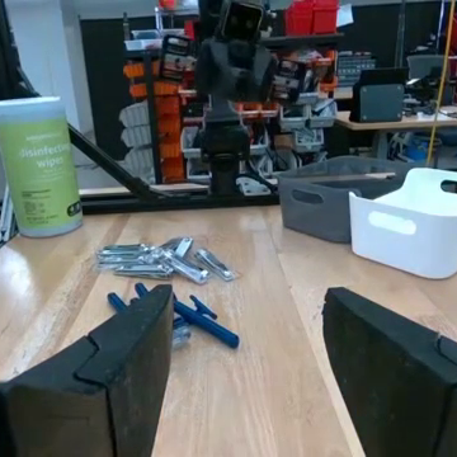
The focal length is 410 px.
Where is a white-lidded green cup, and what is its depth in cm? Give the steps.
Pixel: (28, 118)
Endpoints: (25, 100), (52, 235)
Span in the image = √((52 - 25)² + (235 - 100)²) = 138 px
Actual span ≈ 20.8 cm
Distance from the camera = focal length · actual span / span in the image = 410 · 20.8 / 138 = 61.8 cm
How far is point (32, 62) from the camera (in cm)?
443.5
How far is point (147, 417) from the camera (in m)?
0.081
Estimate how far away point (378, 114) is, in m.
2.096
